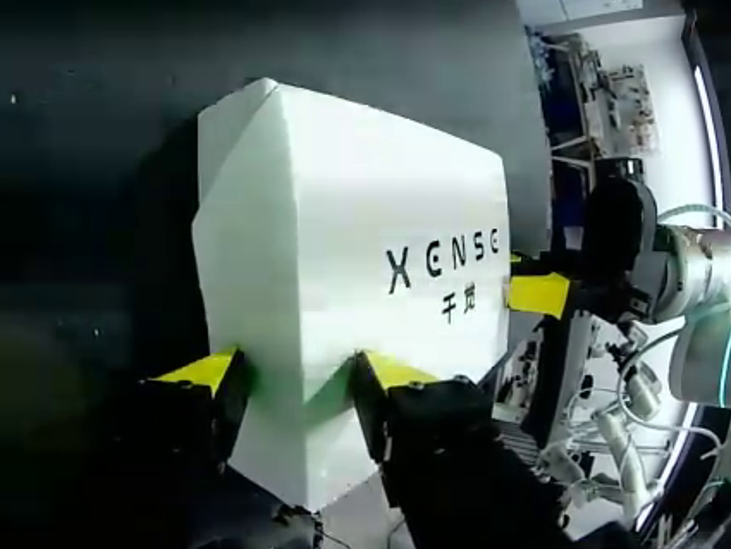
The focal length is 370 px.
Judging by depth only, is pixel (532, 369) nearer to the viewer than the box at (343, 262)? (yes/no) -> No
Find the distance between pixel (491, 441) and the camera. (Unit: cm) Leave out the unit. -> 7.3
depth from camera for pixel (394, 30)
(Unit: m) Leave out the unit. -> 0.203
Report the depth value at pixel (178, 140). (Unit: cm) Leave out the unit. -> 10.5
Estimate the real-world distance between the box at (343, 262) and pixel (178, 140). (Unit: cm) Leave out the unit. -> 6.9
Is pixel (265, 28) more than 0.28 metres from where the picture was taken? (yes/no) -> No
